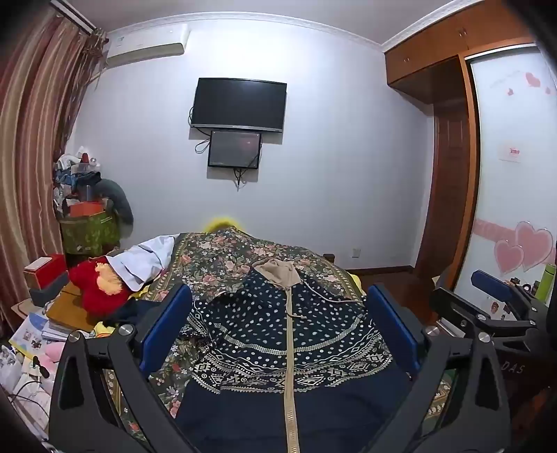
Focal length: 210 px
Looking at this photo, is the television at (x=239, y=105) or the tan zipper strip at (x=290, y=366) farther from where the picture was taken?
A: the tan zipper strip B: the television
B
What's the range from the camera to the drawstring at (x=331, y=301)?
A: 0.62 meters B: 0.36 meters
A
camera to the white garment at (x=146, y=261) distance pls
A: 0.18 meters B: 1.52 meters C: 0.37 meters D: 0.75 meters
D
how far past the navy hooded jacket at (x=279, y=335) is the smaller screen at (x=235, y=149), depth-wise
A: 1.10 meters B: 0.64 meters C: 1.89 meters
A
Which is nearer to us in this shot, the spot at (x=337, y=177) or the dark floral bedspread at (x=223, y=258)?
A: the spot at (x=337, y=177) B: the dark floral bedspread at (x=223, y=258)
B
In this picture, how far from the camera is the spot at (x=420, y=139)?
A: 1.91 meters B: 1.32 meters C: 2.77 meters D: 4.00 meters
A
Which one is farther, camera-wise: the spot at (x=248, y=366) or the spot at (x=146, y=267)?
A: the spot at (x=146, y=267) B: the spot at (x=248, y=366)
A
